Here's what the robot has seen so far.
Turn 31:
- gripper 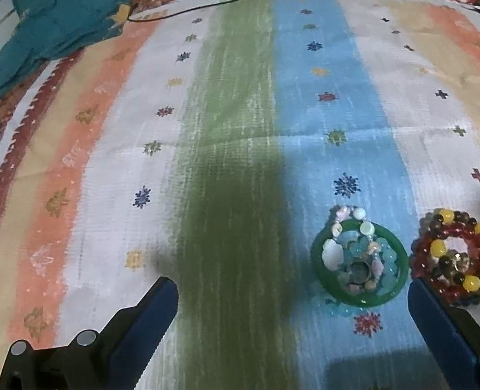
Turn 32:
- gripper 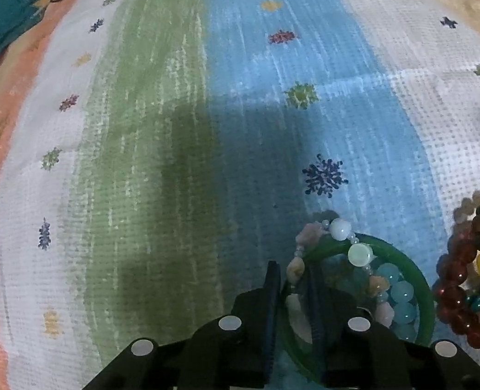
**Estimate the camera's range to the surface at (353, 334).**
2.6 inches

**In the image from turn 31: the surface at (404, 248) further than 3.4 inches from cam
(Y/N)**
Y

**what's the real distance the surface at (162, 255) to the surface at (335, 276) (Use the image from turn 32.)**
3.5 inches

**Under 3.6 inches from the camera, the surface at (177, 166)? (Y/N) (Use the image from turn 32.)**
N

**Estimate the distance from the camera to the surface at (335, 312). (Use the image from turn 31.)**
7.3 inches

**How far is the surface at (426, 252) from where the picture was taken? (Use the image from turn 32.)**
4.6 inches

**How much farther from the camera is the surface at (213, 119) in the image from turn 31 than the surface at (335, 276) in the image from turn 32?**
7.3 inches

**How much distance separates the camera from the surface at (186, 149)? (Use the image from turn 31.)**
11.2 inches

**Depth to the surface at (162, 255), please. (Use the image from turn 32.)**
5.7 inches

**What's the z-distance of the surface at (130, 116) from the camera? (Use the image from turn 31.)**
13.0 inches

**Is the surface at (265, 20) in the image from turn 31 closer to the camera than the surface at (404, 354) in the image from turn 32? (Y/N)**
N

